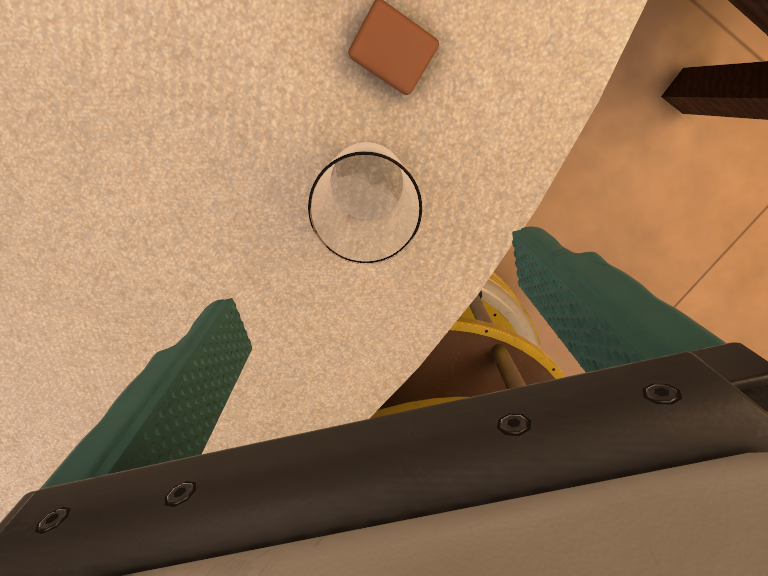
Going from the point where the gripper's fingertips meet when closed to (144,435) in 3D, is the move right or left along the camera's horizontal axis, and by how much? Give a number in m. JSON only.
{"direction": "left", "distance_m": 0.055}

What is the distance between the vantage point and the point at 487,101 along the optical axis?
0.338m

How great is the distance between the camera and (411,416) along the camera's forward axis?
2.90 inches

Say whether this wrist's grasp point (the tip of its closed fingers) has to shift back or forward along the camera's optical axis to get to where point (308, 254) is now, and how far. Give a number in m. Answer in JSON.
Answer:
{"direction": "forward", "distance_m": 0.194}

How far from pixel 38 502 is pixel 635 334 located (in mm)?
114

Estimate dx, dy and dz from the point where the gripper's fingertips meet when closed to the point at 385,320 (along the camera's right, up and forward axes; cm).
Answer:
(0.4, -2.6, 21.9)

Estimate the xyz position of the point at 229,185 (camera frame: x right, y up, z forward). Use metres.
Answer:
(-0.118, 0.078, 0.357)

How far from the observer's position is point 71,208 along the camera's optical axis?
361 millimetres

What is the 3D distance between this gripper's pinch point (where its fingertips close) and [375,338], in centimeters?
22.9

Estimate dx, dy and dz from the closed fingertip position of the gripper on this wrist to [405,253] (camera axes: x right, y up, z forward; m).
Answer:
(0.020, 0.030, 0.196)

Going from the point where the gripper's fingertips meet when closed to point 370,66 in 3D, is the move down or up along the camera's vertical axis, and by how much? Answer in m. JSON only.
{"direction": "up", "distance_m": 0.149}

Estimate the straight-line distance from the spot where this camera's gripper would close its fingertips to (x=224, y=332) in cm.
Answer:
5.9

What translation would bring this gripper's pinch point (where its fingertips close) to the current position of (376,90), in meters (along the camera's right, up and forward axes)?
(-0.002, 0.142, 0.148)

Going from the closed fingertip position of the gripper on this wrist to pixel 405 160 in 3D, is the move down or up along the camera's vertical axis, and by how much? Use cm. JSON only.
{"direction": "up", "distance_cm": 9.8}

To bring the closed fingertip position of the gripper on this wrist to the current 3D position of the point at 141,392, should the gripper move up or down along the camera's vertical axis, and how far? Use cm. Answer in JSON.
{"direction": "down", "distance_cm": 2.7}

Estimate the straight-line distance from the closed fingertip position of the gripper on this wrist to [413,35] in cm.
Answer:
20.6

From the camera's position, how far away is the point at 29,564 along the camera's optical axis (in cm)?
6.4

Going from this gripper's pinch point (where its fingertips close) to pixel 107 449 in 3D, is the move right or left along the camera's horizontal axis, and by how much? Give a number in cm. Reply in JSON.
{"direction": "left", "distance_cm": 5.9}

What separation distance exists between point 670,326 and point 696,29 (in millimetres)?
1240

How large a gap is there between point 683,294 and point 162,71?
53.00 inches
